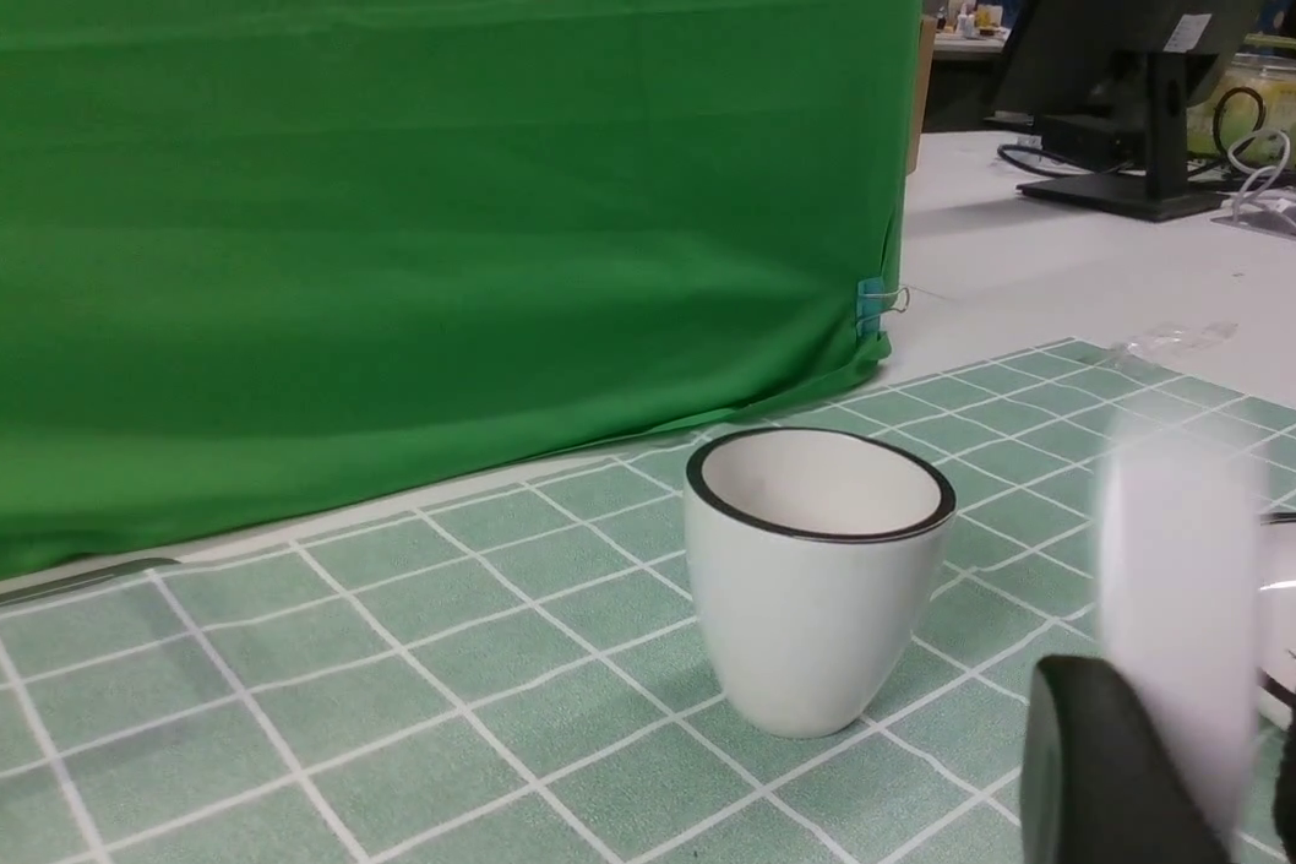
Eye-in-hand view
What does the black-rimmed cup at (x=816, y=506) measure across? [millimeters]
About 68 millimeters.

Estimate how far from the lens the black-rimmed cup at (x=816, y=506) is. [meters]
About 0.340 meters.

